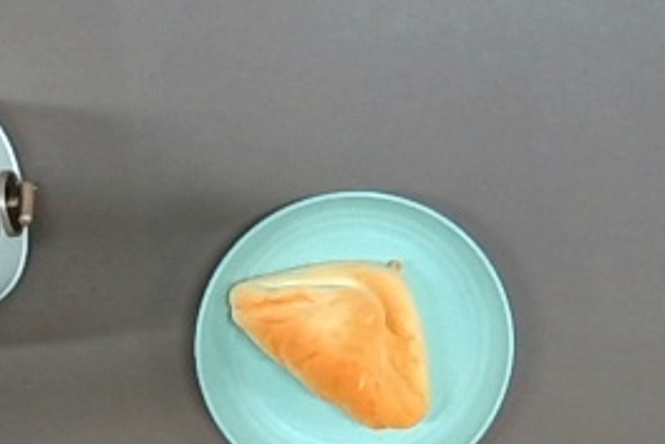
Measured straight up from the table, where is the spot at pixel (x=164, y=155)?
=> around 0.0 centimeters
